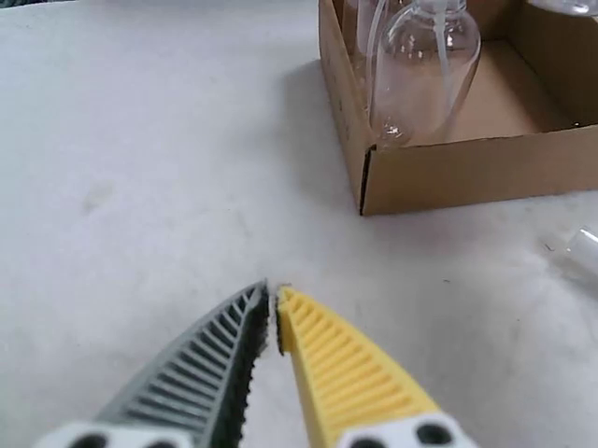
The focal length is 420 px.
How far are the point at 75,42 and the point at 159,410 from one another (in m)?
0.376

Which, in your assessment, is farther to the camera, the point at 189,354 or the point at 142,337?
the point at 142,337

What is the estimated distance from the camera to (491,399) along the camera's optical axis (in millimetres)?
171

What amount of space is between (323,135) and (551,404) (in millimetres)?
189

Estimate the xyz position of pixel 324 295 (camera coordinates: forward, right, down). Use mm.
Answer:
(202, 12, 34)

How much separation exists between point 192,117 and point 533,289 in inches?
9.13

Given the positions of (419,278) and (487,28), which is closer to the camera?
(419,278)

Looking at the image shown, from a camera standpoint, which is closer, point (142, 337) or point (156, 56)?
point (142, 337)

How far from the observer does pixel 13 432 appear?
16.7 centimetres

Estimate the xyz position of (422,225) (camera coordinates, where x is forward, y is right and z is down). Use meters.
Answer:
(0.228, 0.066, 0.000)

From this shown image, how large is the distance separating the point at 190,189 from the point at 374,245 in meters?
0.112

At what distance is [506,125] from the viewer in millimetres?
276

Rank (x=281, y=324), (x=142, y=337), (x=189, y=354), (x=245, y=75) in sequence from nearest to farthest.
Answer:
(x=189, y=354)
(x=281, y=324)
(x=142, y=337)
(x=245, y=75)

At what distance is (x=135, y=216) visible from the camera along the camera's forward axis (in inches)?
9.34

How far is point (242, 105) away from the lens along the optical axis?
29.9 cm

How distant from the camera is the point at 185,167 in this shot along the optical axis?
0.856 ft

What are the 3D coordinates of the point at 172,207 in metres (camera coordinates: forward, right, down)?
(0.240, -0.073, -0.010)

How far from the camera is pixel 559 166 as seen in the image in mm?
221

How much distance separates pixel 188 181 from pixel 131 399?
7.21 inches

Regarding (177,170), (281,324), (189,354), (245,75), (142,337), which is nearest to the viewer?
(189,354)

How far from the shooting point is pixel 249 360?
10.6 centimetres

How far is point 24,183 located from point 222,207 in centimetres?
12.5

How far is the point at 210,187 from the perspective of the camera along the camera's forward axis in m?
0.250
